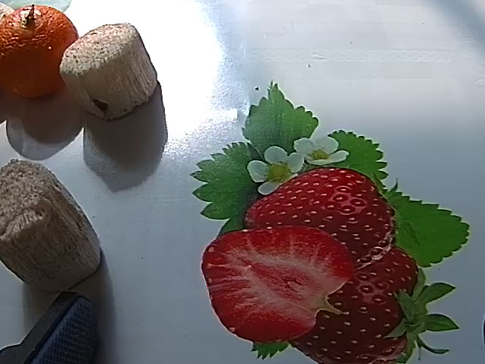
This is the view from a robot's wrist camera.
Grasp planning: width of the red fruit at (269, 280)? [millimetres] Reply in plain English. Measured across, the red fruit at (269, 280) comes to 36mm.
How far off is the red fruit at (269, 280) from whoever took this picture? [millimetres] Reply in plain English. From the viewpoint of this photo, the red fruit at (269, 280) is 118mm away.
